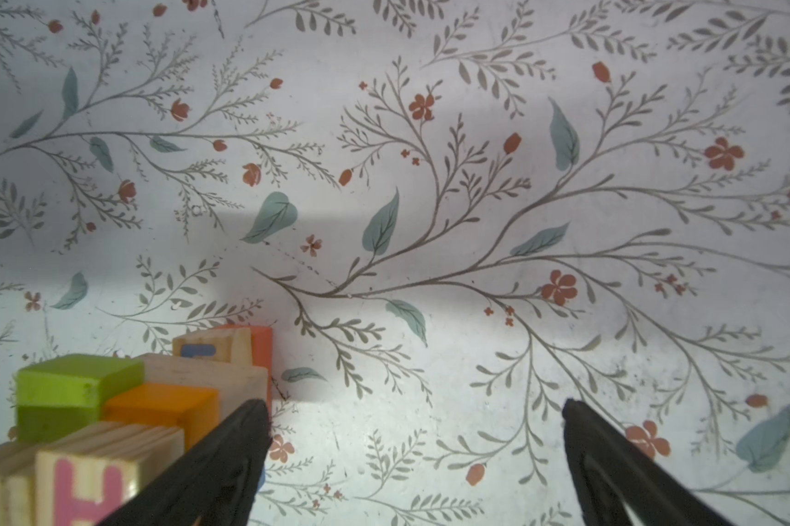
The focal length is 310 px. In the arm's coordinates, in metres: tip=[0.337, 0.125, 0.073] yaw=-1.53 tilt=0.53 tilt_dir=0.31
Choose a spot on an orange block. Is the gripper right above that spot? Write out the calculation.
Orange block: pixel (158, 404)
Where the gripper would land: (431, 356)
Error right in the image ≈ -0.076 m
Error up in the image ≈ 0.005 m (measured in the arm's xy plane; from this camera angle, the point appears below the landing spot)
Image right, in the arm's axes = (cos(yaw), sin(yaw)) = (cos(-1.53), sin(-1.53)) = (0.041, -0.999)
Image up, in the arm's axes = (-sin(yaw), cos(yaw)) = (0.999, 0.041)
Move = error right × image right + error up × image up = -0.076 × (0.041, -0.999) + 0.005 × (0.999, 0.041) = (0.002, 0.076) m
Target = tip + move = (0.337, 0.125) + (0.002, 0.076) = (0.339, 0.201) m
Length of the move = √(0.002² + 0.076²) = 0.076 m
Lined up (within 0.02 m)? 0.076 ≥ 0.02, so no
